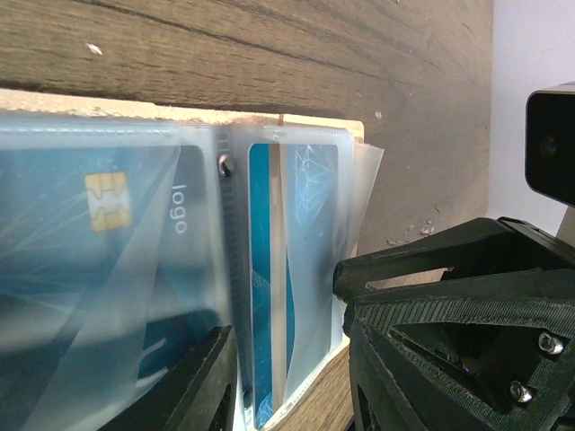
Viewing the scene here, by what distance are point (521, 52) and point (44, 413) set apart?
713mm

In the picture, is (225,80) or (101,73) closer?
(101,73)

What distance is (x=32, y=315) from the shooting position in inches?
2.33

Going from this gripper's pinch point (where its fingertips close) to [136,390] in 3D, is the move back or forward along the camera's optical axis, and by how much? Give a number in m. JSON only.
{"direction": "back", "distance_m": 0.021}

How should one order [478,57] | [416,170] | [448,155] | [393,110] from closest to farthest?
[393,110], [416,170], [448,155], [478,57]

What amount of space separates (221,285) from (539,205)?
672 millimetres

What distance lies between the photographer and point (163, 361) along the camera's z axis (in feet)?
0.261

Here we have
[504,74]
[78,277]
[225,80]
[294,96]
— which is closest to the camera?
[78,277]

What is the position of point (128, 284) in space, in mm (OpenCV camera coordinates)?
(-33, 13, 72)

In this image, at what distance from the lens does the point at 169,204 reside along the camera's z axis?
0.259 ft

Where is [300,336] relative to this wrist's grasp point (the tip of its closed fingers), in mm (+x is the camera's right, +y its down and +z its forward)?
(3, 7, 28)

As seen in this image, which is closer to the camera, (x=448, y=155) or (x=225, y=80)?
(x=225, y=80)

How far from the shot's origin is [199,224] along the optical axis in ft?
0.282

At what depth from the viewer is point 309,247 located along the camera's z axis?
0.124 meters

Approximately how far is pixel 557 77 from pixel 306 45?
596 mm

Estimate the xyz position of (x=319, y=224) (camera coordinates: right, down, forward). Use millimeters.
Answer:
(10, 2, 128)

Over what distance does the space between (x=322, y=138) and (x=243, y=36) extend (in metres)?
0.042

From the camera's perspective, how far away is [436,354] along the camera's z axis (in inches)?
5.22

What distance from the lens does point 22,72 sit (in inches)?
2.46

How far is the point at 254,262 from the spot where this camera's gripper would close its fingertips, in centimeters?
2.5

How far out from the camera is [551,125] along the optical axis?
12.9 centimetres

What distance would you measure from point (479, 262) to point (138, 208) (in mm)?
140

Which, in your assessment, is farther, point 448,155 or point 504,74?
point 504,74

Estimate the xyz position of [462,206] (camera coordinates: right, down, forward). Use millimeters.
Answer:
(199, -14, 406)

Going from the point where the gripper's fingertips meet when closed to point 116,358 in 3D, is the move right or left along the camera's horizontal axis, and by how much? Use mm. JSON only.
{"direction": "left", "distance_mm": 36}

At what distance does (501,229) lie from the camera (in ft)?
0.493

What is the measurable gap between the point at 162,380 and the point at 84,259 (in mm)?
27
